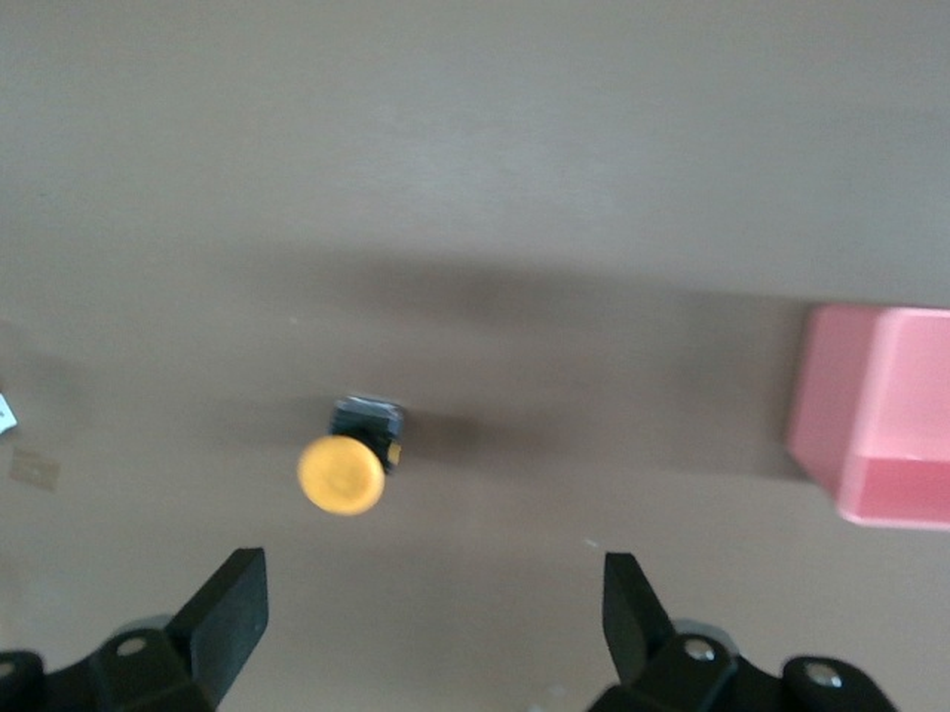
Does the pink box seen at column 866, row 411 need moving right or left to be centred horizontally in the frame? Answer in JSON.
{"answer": "left"}

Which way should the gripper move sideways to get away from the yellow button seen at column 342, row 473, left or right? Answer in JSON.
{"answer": "right"}

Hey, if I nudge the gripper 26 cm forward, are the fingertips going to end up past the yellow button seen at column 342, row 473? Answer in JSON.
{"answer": true}

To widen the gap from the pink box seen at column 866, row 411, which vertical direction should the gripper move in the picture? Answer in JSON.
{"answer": "down"}

